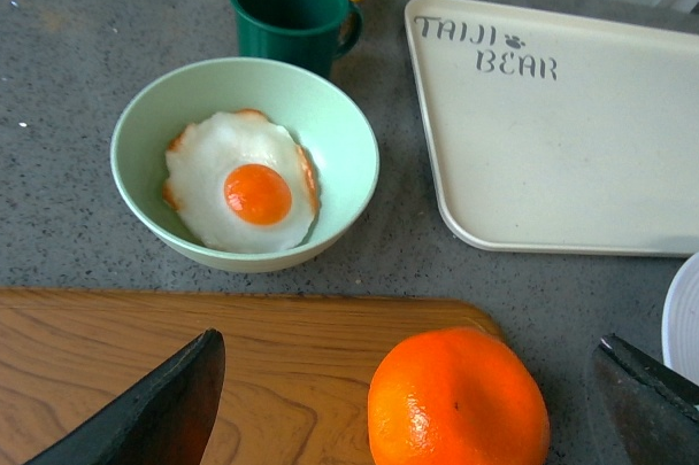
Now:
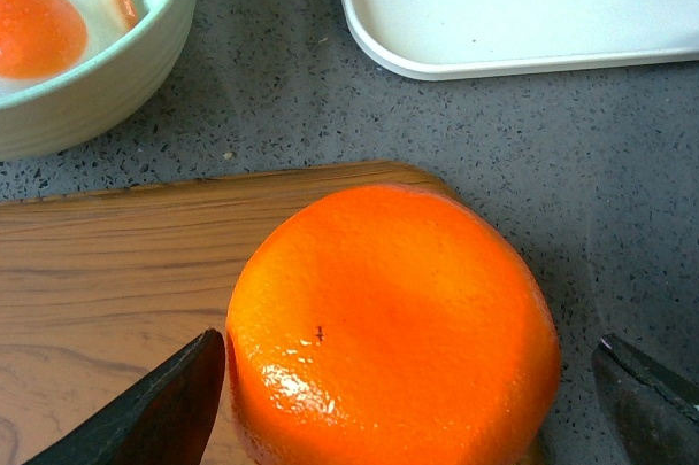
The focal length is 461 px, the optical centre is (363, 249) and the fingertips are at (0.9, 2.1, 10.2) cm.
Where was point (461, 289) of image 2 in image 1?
[514, 396]
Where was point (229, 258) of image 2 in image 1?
[363, 349]
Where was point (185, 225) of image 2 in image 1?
[338, 324]
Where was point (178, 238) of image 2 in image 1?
[334, 331]
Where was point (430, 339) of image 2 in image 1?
[501, 419]
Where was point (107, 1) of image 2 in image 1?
[300, 178]
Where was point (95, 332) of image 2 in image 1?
[285, 381]
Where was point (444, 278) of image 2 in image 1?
[507, 389]
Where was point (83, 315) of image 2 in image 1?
[278, 370]
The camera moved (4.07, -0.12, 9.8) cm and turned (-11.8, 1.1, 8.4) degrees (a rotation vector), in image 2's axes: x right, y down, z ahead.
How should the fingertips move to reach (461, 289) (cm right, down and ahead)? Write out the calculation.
Same point in image 1: (514, 396)
Lens distortion: small
Corrected for the turn = (514, 396) rotated by (11.8, -1.1, -8.4) degrees = (511, 275)
Disparity in x = 511 − 461 = 50 px
Pixels from centre = 511 − 363 = 148 px
Depth = (focal length × move right − pixels from centre × move ahead) / disparity = (461 × 4.07 − 148 × 9.8) / 50 = (1876.27 − 1450.4) / 50 = 425.87 / 50 = 8.5 cm
Right of the camera = (x − centre x) × depth / focal length = (461 − 363) × 8.5 / 461 = 1.8 cm
Down from the camera = (y − centre y) × depth / focal length = (289 − 249) × 8.5 / 461 = 0.7 cm
Offset = (right, down, depth) − fingertips = (1.8, 0.7, 8.5) − (0.9, 2.1, 10.2) = (0.9, -1.4, -1.7) cm
Between the fingers? no
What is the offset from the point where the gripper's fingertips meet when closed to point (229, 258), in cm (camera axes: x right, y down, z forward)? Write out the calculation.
Same point in image 1: (363, 349)
Lens distortion: small
Corrected for the turn = (363, 349) rotated by (11.8, -1.1, -8.4) degrees = (362, 252)
Disparity in x = 362 − 229 = 133 px
Pixels from centre = 362 − 363 = -1 px
Depth = (focal length × move right − pixels from centre × move ahead) / disparity = (461 × 4.07 − (-1) × 9.8) / 133 = (1876.27 − (-9.8)) / 133 = 1886.07 / 133 = 14.2 cm
Right of the camera = (x − centre x) × depth / focal length = (229 − 363) × 14.2 / 461 = -4.1 cm
Down from the camera = (y − centre y) × depth / focal length = (258 − 249) × 14.2 / 461 = 0.3 cm
Offset = (right, down, depth) − fingertips = (-4.1, 0.3, 14.2) − (0.9, 2.1, 10.2) = (-5.0, -1.8, 4.0) cm
Between the fingers? no
